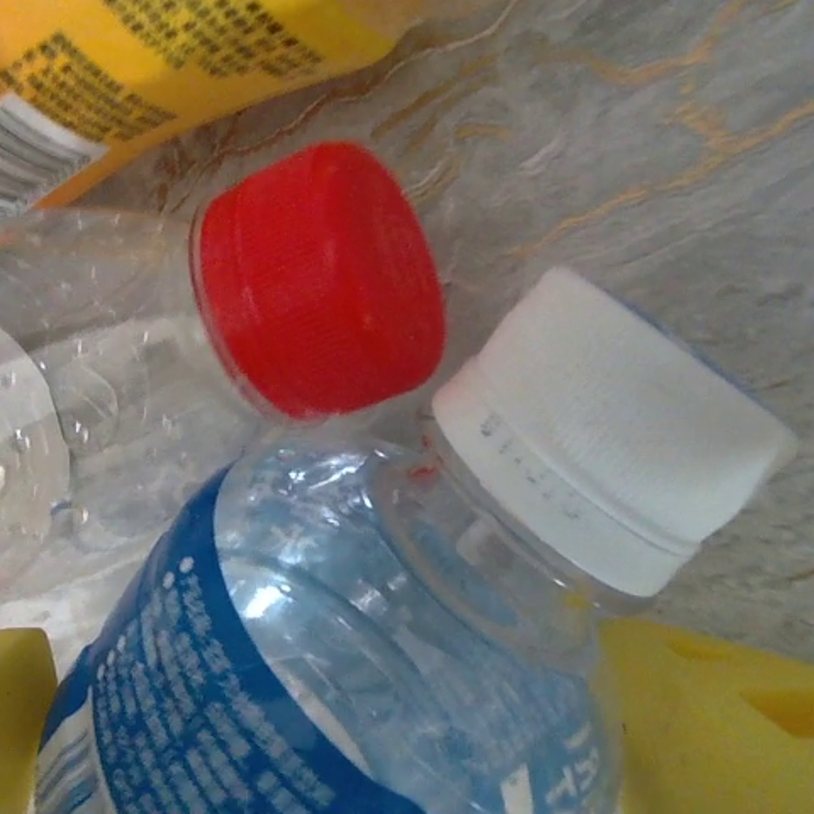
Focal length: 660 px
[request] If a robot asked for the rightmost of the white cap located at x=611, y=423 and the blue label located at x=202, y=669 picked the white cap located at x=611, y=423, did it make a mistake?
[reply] No.
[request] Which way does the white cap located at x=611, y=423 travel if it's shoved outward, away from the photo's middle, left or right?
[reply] Right.
